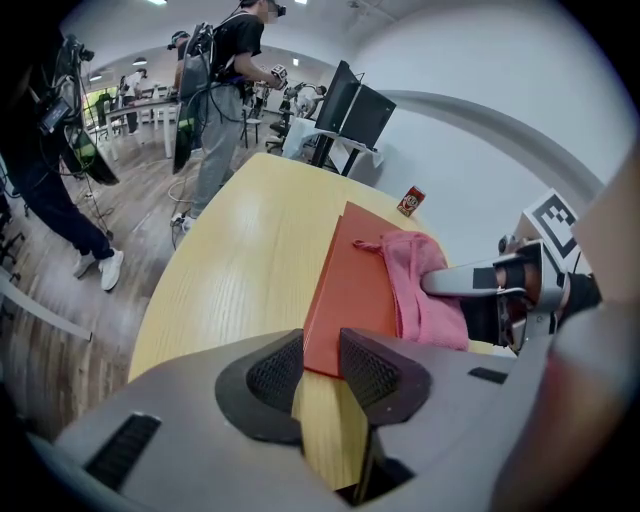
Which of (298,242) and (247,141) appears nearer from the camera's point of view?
(298,242)

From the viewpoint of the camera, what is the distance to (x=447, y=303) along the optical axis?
0.13 m

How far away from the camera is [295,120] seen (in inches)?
46.37

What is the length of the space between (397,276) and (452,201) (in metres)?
1.07

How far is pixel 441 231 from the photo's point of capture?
33.72 inches

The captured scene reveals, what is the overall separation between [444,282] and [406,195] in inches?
15.08

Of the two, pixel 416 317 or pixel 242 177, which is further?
pixel 242 177

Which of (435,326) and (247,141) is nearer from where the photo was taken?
(435,326)

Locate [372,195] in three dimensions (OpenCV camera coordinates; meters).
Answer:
(0.159, -0.182, 0.436)

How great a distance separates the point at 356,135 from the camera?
3.629 ft

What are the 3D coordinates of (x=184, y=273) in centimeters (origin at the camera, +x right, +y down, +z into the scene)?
(-13.9, 1.9, 12.3)

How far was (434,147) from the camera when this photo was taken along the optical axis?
0.89 m

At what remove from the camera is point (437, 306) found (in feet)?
0.42

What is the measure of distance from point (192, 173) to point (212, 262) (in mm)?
1952

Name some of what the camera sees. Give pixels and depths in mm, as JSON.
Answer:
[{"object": "cloth", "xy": [417, 290], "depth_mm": 147}]

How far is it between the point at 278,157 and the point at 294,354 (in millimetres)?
470

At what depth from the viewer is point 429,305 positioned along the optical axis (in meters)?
0.13

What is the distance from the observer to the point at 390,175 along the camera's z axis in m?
1.35
